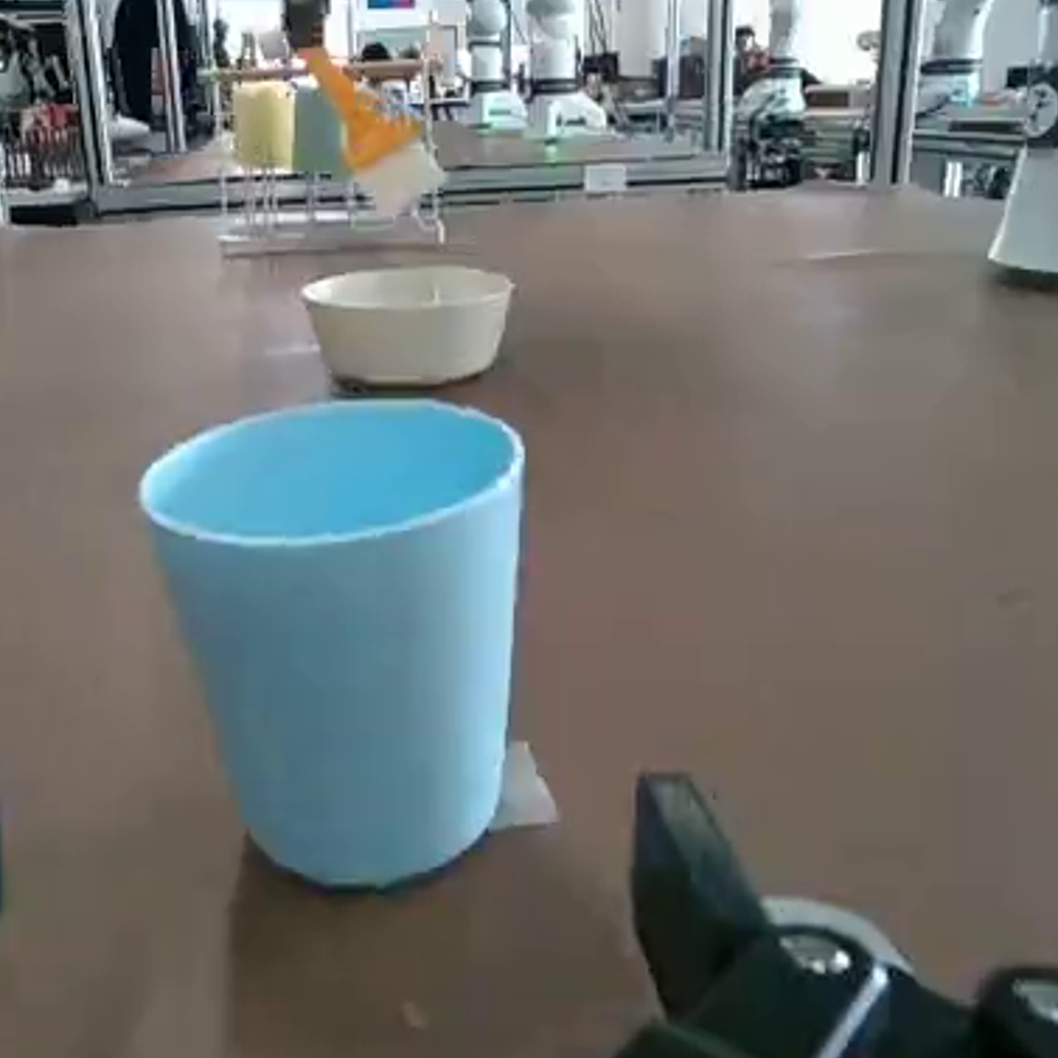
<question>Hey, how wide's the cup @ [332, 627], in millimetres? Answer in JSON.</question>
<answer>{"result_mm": 66}</answer>
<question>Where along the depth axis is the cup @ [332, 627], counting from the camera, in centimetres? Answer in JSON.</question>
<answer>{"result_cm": 19.7}</answer>
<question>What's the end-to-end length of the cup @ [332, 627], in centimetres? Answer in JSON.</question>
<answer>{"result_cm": 10.3}</answer>
